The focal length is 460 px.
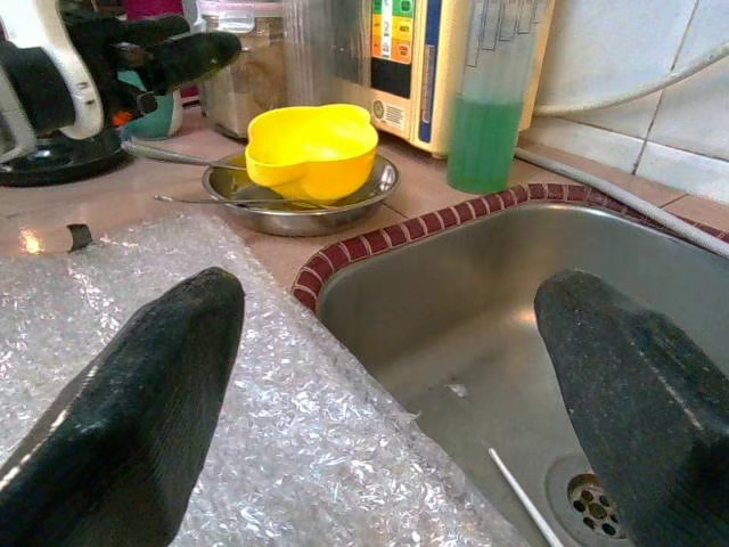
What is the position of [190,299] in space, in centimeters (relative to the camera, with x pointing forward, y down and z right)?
(7.9, 0.5, -3.0)

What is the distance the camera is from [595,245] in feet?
1.398

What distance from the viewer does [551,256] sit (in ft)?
1.470

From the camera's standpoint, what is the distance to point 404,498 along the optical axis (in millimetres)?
146

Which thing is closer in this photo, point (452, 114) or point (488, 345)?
point (452, 114)

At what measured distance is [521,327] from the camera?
47.4 cm

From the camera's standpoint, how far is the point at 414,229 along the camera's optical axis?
1.234ft

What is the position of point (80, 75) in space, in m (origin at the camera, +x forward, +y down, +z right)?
(0.249, -0.105, -0.154)

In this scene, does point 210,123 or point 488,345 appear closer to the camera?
point 488,345

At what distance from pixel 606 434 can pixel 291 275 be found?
0.252 metres

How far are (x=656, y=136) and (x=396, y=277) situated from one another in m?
0.298

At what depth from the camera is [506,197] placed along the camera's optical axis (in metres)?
0.427

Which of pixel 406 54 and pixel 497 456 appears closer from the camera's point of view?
pixel 497 456

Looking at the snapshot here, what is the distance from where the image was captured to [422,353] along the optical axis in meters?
0.433

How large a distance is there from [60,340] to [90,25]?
0.180 metres

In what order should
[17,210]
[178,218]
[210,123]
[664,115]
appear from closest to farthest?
[178,218] → [17,210] → [664,115] → [210,123]

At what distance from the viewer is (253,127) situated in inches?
15.08

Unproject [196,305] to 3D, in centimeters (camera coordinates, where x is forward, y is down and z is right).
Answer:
(7.7, 0.6, -2.8)

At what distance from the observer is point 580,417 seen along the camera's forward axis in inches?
3.24

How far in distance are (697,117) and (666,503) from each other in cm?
46.5

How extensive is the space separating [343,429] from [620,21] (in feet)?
1.559

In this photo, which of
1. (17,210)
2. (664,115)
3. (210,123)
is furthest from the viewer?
(210,123)

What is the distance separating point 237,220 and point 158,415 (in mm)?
296
